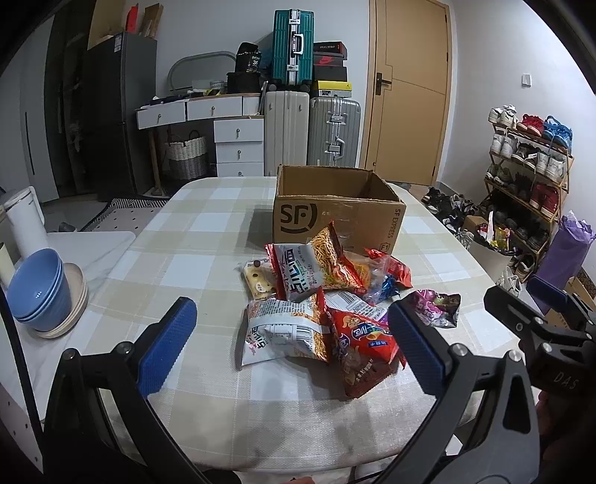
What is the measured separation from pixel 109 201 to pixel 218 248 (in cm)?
227.6

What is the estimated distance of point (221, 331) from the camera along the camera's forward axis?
10.44 inches

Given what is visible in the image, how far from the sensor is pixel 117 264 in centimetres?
35.3

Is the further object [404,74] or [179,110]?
[404,74]

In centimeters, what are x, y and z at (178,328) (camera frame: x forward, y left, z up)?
(8.3, 4.9, -4.0)

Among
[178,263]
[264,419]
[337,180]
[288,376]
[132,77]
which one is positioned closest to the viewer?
[264,419]

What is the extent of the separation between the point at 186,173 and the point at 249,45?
126.1 centimetres

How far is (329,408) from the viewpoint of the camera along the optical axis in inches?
7.29

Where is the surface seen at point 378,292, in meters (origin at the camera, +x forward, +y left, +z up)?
(0.277, -0.112, -0.075)

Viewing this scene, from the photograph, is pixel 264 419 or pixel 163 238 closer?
pixel 264 419

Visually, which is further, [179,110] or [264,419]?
[179,110]

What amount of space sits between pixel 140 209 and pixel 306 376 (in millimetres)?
2061

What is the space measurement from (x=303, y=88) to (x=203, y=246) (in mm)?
1649

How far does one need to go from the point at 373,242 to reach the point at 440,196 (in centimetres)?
220.9

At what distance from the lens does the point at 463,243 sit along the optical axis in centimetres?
129.4

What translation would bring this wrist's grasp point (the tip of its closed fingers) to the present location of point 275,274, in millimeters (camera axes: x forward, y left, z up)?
(185, 23, -21)

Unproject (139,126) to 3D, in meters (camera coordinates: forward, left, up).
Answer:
(1.476, 1.312, 0.935)

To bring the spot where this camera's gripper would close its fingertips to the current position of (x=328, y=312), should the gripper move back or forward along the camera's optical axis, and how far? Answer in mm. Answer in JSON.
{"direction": "forward", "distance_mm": 119}

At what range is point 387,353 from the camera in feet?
0.532

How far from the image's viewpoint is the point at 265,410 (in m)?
0.183

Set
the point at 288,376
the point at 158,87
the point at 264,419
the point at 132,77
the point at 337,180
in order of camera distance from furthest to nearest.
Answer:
the point at 158,87, the point at 132,77, the point at 337,180, the point at 288,376, the point at 264,419

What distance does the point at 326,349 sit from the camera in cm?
21.7

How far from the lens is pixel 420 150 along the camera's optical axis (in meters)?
2.306

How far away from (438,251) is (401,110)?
2340 millimetres

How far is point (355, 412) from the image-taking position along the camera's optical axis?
0.179 meters

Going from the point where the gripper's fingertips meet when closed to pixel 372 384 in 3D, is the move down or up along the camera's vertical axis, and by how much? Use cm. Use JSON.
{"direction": "down", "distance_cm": 10.3}

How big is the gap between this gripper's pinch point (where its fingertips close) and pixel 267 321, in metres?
0.115
